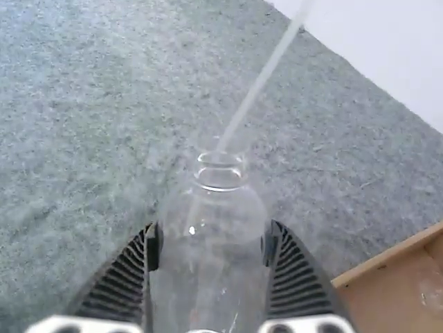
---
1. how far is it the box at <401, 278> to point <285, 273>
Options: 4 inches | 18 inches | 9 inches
9 inches
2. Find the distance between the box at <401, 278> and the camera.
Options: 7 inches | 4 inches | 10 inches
10 inches
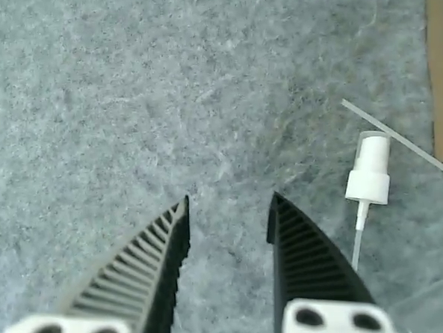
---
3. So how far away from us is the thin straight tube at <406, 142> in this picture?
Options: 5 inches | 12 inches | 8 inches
8 inches
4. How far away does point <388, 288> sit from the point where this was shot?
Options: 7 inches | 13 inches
7 inches
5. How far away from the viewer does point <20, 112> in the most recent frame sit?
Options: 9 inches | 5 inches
9 inches
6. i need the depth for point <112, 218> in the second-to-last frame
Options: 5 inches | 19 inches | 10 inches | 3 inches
10 inches
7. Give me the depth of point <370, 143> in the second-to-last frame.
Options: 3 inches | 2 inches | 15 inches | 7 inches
15 inches
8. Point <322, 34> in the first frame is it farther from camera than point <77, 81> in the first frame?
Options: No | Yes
Yes
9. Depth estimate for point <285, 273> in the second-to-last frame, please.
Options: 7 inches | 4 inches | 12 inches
4 inches
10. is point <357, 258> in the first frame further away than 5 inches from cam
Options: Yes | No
Yes
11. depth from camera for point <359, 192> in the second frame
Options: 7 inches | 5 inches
7 inches
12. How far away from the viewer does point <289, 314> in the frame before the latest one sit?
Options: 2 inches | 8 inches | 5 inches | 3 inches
3 inches
